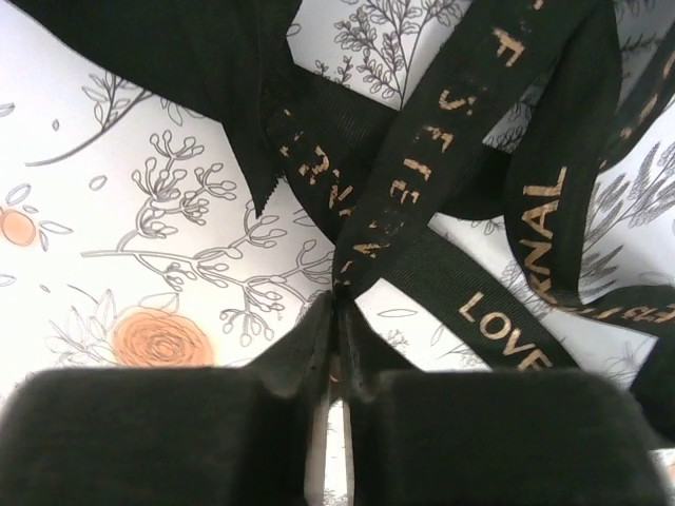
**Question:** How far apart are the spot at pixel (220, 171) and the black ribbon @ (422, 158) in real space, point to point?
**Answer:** roughly 62 mm

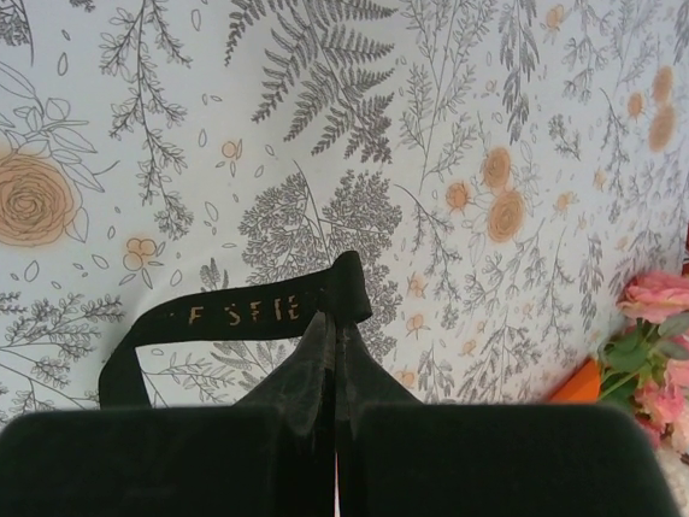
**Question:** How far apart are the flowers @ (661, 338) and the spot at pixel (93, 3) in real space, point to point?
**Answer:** roughly 525 mm

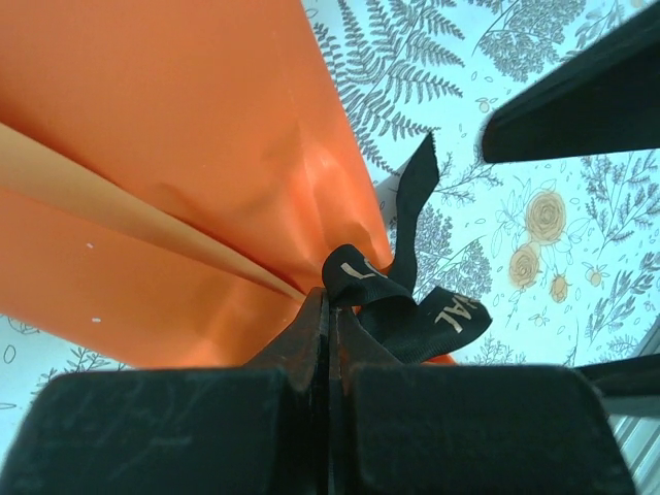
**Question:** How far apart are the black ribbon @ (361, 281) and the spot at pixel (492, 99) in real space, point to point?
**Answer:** roughly 208 mm

